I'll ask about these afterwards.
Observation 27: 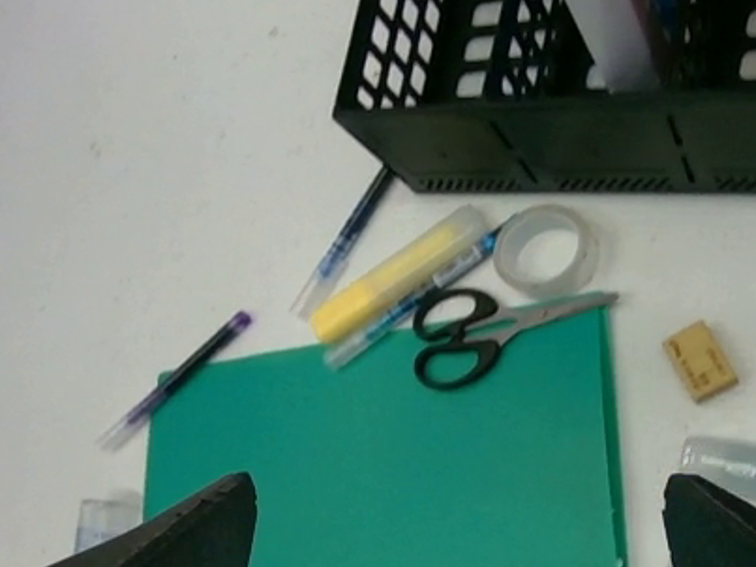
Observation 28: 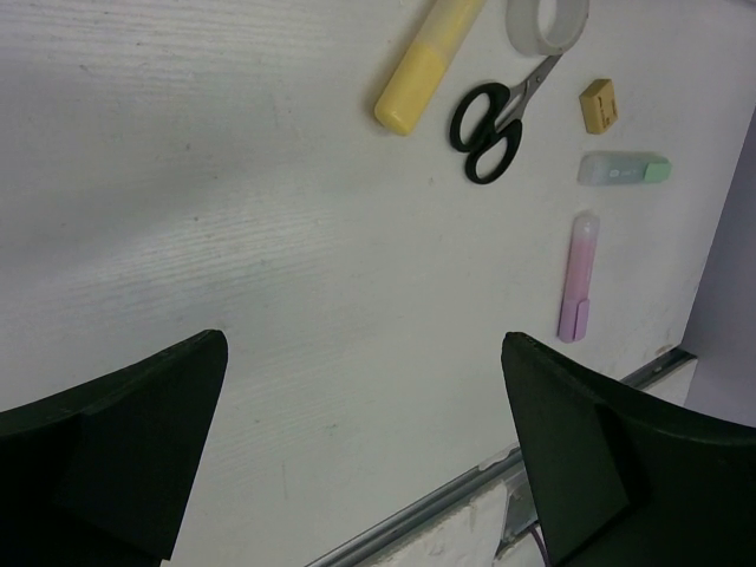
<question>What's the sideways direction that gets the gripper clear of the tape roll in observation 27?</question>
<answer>Left.</answer>
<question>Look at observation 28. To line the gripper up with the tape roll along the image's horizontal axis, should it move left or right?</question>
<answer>Right.</answer>
